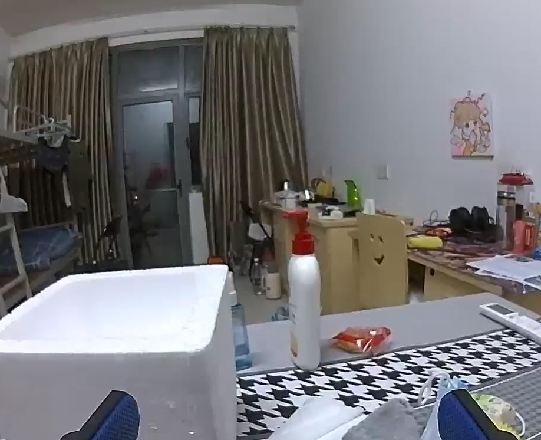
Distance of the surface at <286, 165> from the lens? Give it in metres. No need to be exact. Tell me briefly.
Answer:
The range from the camera to the surface at <286, 165> is 4.02 metres.
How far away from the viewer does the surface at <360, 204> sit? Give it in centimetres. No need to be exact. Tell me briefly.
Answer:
Along the camera's viewing axis, the surface at <360, 204> is 274 centimetres out.
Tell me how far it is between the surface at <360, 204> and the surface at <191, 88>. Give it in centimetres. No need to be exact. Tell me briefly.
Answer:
The distance separating the surface at <360, 204> and the surface at <191, 88> is roughly 241 centimetres.
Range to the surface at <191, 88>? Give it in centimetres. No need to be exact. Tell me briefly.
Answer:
From the viewpoint of this photo, the surface at <191, 88> is 391 centimetres away.
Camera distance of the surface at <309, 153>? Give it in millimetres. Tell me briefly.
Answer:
The camera sees the surface at <309, 153> at a depth of 3866 millimetres.
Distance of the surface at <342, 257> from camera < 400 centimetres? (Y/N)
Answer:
Y
